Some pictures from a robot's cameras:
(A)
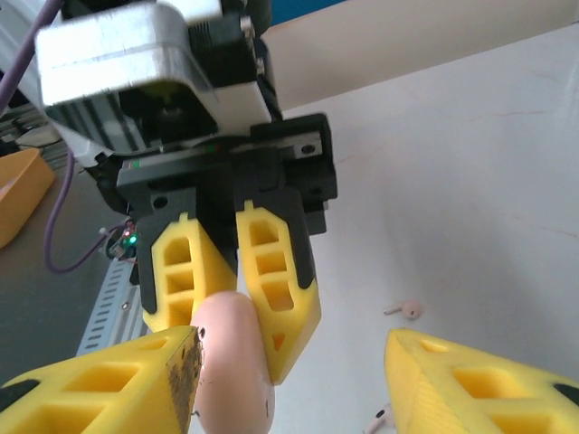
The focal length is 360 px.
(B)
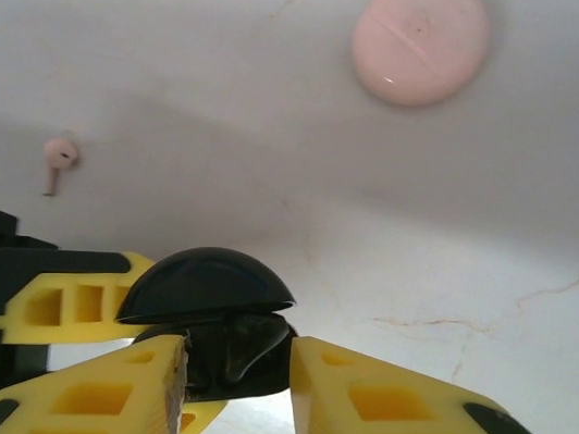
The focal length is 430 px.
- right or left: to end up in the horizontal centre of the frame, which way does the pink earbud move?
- right
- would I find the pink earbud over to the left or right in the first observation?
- right
